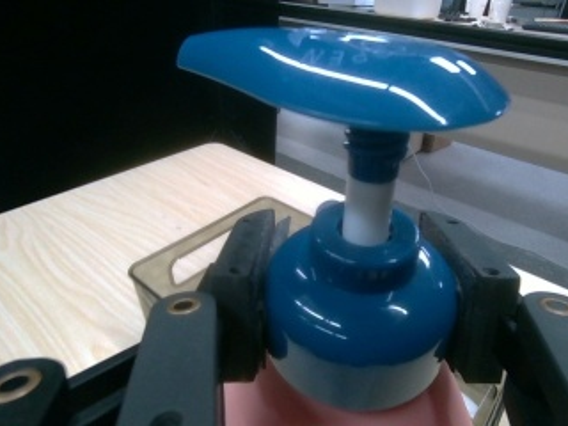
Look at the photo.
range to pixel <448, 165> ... 2.12 m
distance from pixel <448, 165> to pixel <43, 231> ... 2.06 m
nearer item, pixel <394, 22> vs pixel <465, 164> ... pixel <394, 22>
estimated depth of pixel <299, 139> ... 2.38 m
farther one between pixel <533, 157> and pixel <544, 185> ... pixel <544, 185>
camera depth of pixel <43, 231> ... 0.47 m
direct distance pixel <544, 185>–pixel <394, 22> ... 1.41 m
